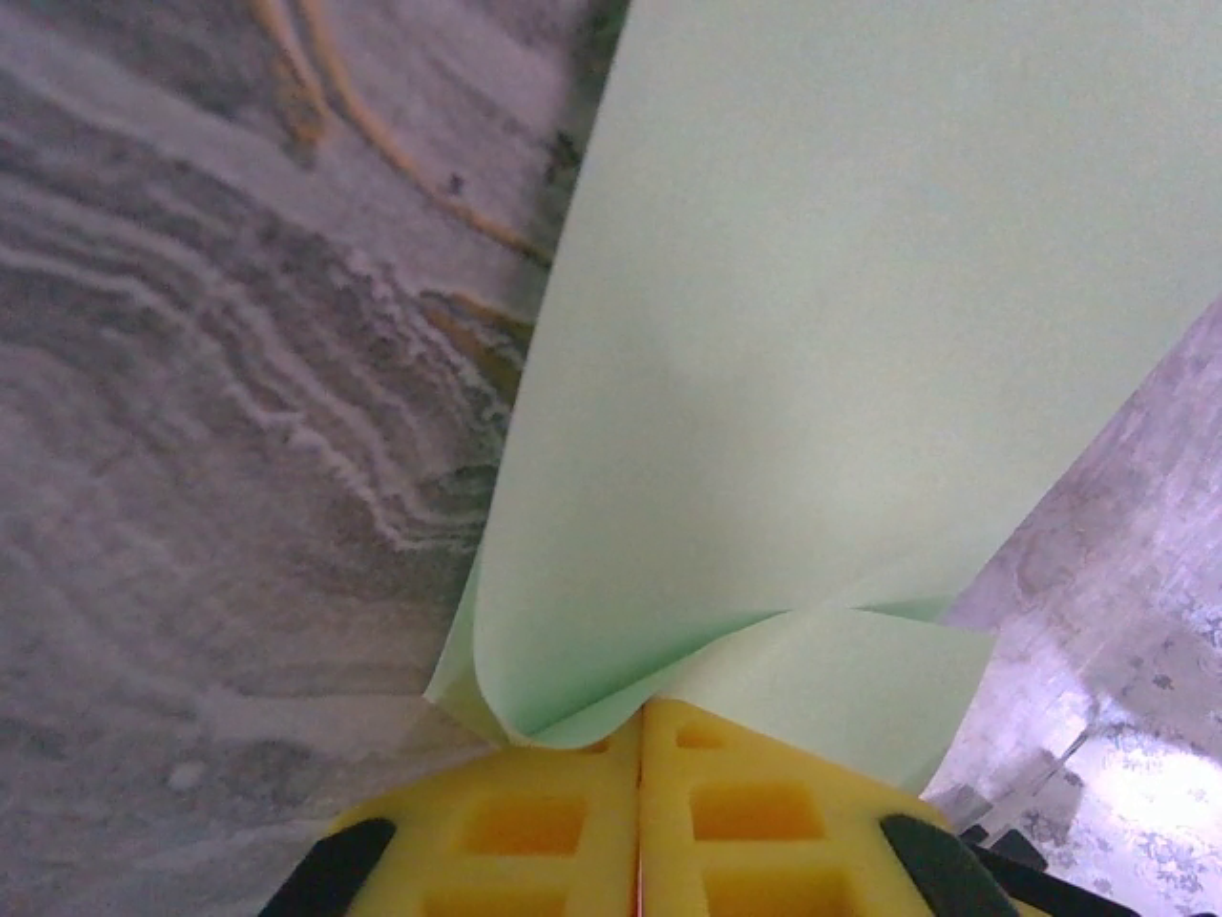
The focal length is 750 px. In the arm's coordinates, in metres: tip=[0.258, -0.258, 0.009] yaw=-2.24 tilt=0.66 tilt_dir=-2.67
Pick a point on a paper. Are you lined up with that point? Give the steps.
Paper: at (884, 247)
Spot straight below the gripper: (628, 737)
Gap right in the image ≈ 0.026 m
Gap up in the image ≈ 0.059 m
Image right, in the arm's axes = (cos(yaw), sin(yaw)) = (cos(-2.24), sin(-2.24)) = (-0.620, -0.784)
Image up, in the arm's axes = (-sin(yaw), cos(yaw)) = (0.784, -0.620)
Move = gap right · image right + gap up · image up = 0.026 · (-0.620, -0.784) + 0.059 · (0.784, -0.620) = (0.030, -0.057) m
New position = tip + move = (0.258, -0.258) + (0.030, -0.057) = (0.288, -0.315) m
Distance to move = √(0.030² + (-0.057)²) = 0.064 m
Lined up (within 0.02 m)? 0.064 ≥ 0.02, so no
